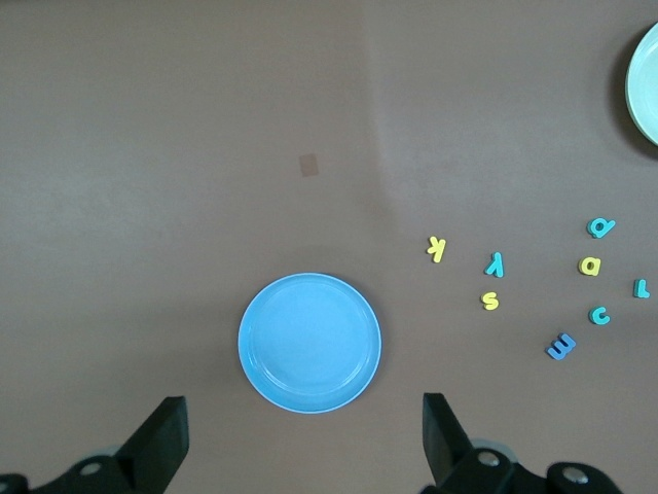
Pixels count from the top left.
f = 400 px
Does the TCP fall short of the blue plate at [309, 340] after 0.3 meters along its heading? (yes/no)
yes

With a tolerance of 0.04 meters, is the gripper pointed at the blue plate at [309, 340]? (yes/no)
no

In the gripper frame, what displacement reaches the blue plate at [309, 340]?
0.022 meters to the left, 0.098 meters down, 0.395 meters forward

